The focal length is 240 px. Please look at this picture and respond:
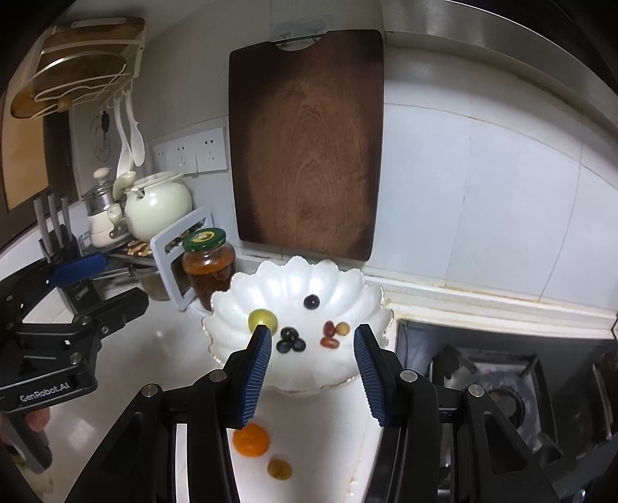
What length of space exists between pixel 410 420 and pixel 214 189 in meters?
0.531

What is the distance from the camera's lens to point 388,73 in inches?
10.24

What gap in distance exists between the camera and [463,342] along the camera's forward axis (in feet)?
1.123

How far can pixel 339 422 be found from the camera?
25.6 centimetres

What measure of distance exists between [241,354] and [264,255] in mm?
442

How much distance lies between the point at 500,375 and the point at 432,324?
17.2cm

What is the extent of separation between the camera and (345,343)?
36.1 centimetres

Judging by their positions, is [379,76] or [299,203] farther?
[299,203]

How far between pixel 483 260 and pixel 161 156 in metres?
0.753

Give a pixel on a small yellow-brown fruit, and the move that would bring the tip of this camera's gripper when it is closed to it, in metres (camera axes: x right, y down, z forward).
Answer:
[279,469], offset (-0.037, 0.183, 0.057)

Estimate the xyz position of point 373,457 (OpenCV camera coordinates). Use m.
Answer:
(0.073, 0.229, 0.209)

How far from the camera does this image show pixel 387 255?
427 millimetres

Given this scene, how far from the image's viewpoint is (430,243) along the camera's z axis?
0.385 metres

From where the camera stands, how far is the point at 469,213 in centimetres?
33.1

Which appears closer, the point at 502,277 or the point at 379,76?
the point at 379,76

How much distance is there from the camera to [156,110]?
404 millimetres

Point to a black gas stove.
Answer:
(502, 387)

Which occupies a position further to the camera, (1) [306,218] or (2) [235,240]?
(2) [235,240]

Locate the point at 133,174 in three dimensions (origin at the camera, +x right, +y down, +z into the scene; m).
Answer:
(-0.337, -0.172, 0.330)
